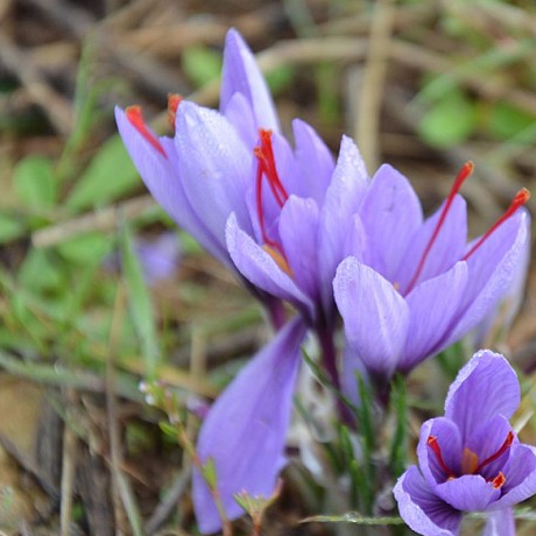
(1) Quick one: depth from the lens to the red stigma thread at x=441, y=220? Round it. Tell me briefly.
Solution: 24 cm or so.
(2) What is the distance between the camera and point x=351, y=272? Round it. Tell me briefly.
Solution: Maybe 22 cm.
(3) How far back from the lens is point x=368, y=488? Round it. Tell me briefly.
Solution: About 25 cm.
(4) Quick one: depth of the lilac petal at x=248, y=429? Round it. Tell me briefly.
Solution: Around 26 cm.
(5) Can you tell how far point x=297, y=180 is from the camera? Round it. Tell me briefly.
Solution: It's 24 cm away.
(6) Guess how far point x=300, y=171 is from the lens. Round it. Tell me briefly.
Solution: Somewhere near 25 cm.
